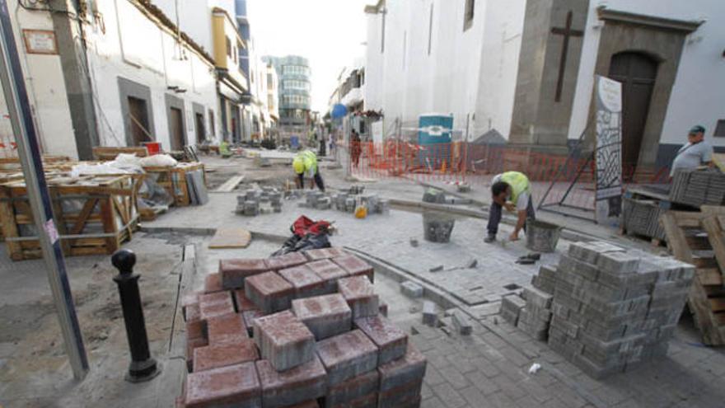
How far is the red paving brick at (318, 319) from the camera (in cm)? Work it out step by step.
Endpoints: (291, 310), (351, 310)
Real size ≈ 38.1 cm
Size in the image = 351 - 291 = 60 px
Focal length ≈ 320 px
Distance from the camera = focal length × real size / size in the image = 320 × 38.1 / 60 = 203.2 cm
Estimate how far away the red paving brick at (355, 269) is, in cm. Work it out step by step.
Endpoints: (330, 258), (373, 280)
Real size ≈ 41.3 cm
Size in the image = √((373 - 330)² + (280 - 258)²) = 48 px
Distance from the camera = focal length × real size / size in the image = 320 × 41.3 / 48 = 275.3 cm
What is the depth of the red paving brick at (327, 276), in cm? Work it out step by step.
Endpoints: (313, 261), (336, 291)
Real size ≈ 30.9 cm
Size in the image = √((336 - 313)² + (291 - 261)²) = 38 px
Distance from the camera = focal length × real size / size in the image = 320 × 30.9 / 38 = 260.2 cm
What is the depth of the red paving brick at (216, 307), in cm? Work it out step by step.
Endpoints: (199, 308), (233, 300)
Real size ≈ 25.0 cm
Size in the image = √((233 - 199)² + (308 - 300)²) = 35 px
Distance from the camera = focal length × real size / size in the image = 320 × 25.0 / 35 = 228.6 cm
